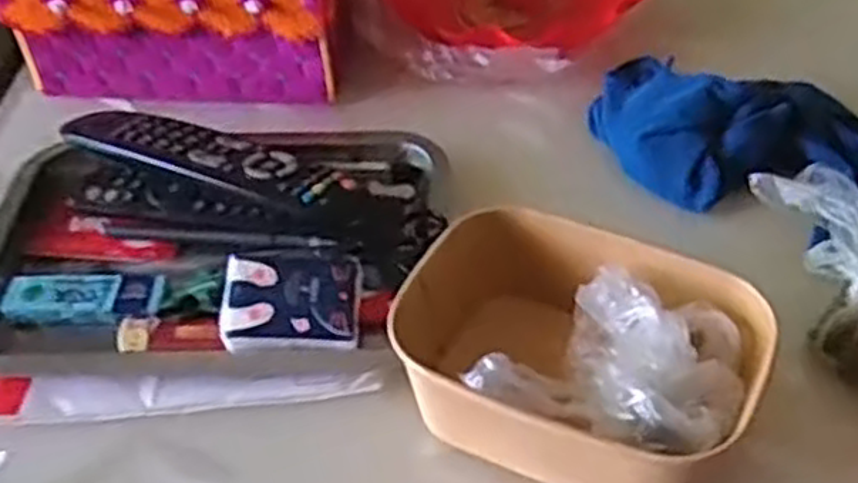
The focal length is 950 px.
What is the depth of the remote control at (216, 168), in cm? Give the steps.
Edges: (83, 115), (370, 207)
Actual span across the line of sight: about 17.2 cm
Span in pixels = sqrt((370 - 83)^2 + (207 - 115)^2) = 301 px
Distance from the camera = focal length * actual span / span in pixels = 950 * 17.2 / 301 = 54.3 cm
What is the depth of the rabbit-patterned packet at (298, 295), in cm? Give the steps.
Edges: (220, 303), (360, 303)
Actual span across the line of sight: about 7.0 cm
Span in pixels = 360 - 220 = 140 px
Distance from the camera = focal length * actual span / span in pixels = 950 * 7.0 / 140 = 47.5 cm
